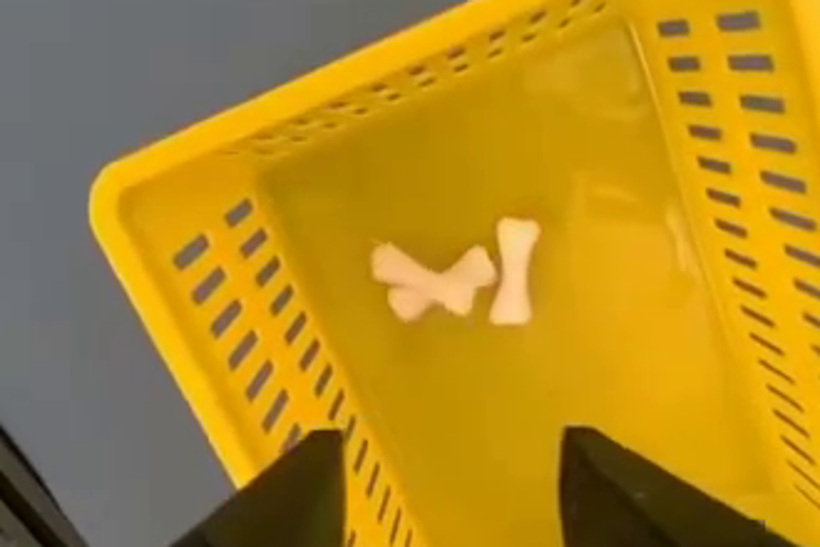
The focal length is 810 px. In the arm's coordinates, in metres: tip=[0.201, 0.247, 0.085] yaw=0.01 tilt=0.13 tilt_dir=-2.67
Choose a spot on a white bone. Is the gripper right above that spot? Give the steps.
White bone: pixel (518, 229)
Spot straight below the gripper: (477, 266)
Offset right in the picture ≈ 0.008 m
Offset up in the picture ≈ 0.009 m
Picture right, in the arm's axes = (cos(yaw), sin(yaw)) = (cos(0.01), sin(0.01)) = (1.000, 0.010)
Picture up, in the arm's axes = (-sin(yaw), cos(yaw)) = (-0.010, 1.000)
Move = offset right × picture right + offset up × picture up = 0.008 × (1.000, 0.010) + 0.009 × (-0.010, 1.000) = (0.008, 0.009) m
Goal = tip + move = (0.201, 0.247) + (0.008, 0.009) = (0.209, 0.256) m
Length of the move = √(0.008² + 0.009²) = 0.012 m
Lined up (within 0.02 m)? 0.012 < 0.02, so yes
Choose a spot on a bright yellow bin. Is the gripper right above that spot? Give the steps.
Bright yellow bin: pixel (617, 103)
Spot straight below the gripper: (477, 266)
Offset right in the picture ≈ 0.027 m
Offset up in the picture ≈ 0.036 m
Picture right, in the arm's axes = (cos(yaw), sin(yaw)) = (cos(0.01), sin(0.01)) = (1.000, 0.010)
Picture up, in the arm's axes = (-sin(yaw), cos(yaw)) = (-0.010, 1.000)
Move = offset right × picture right + offset up × picture up = 0.027 × (1.000, 0.010) + 0.036 × (-0.010, 1.000) = (0.027, 0.036) m
Goal = tip + move = (0.201, 0.247) + (0.027, 0.036) = (0.228, 0.283) m
Length of the move = √(0.027² + 0.036²) = 0.045 m
Lined up (within 0.02 m)? 0.045 ≥ 0.02, so no
